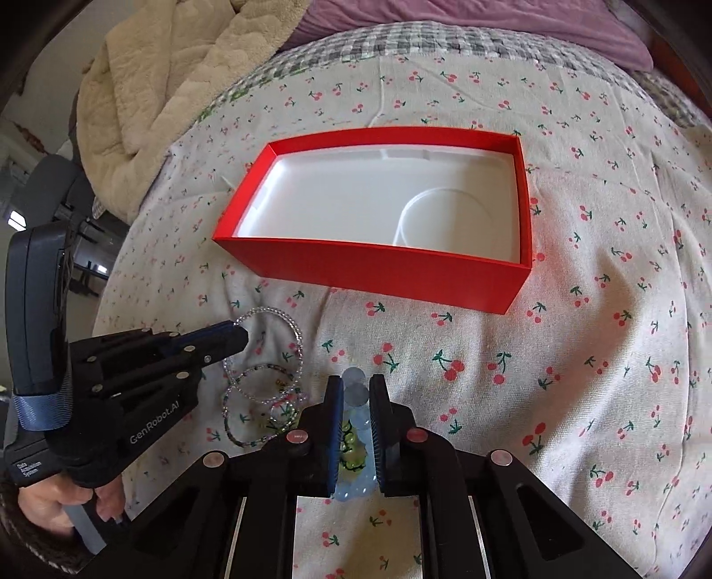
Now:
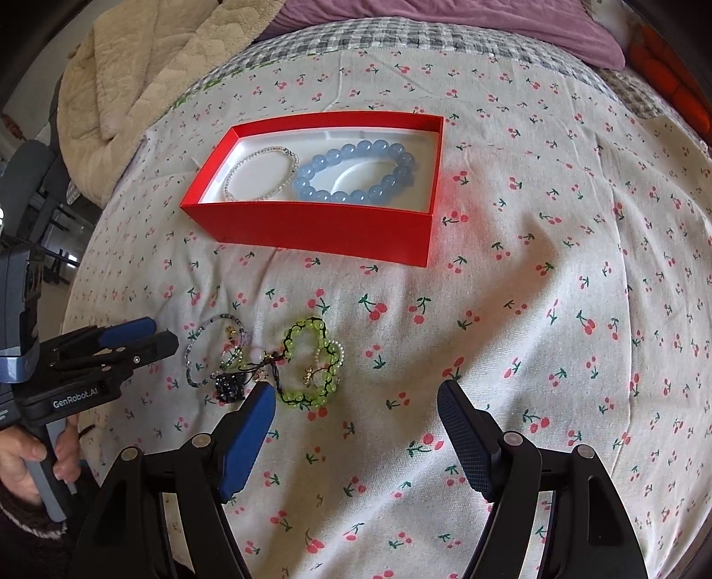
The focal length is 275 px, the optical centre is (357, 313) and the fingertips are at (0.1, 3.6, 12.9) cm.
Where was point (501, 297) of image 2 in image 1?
[581, 352]
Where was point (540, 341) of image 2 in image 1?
[614, 395]
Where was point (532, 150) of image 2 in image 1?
[597, 173]
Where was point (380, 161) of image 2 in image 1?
[450, 189]
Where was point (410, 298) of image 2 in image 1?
[488, 354]
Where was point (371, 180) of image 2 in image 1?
[442, 211]
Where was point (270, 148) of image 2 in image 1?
[315, 168]
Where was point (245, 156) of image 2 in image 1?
[286, 177]
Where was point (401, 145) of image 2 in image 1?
[474, 170]
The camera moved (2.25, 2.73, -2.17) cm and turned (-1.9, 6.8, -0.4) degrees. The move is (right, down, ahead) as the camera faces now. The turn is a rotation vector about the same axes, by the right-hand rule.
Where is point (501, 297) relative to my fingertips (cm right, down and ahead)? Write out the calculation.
In image 1: (581, 352)
Lens distortion: too large to triangulate
Depth ≈ 14.8 cm
Right of the camera ≈ 8.6 cm
Down from the camera ≈ -0.9 cm
Offset = (right, down, depth) − fingertips = (8.6, -0.9, 14.8) − (0.1, 3.6, 12.9) = (8.5, -4.5, 1.9) cm
Would closing now pinch that exact spot? no
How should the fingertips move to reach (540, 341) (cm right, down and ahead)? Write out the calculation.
In image 1: (614, 395)
Lens distortion: too large to triangulate
Depth ≈ 13.9 cm
Right of the camera ≈ 11.1 cm
Down from the camera ≈ 1.7 cm
Offset = (right, down, depth) − fingertips = (11.1, 1.7, 13.9) − (0.1, 3.6, 12.9) = (11.0, -1.9, 1.0) cm
Would closing now pinch that exact spot? no
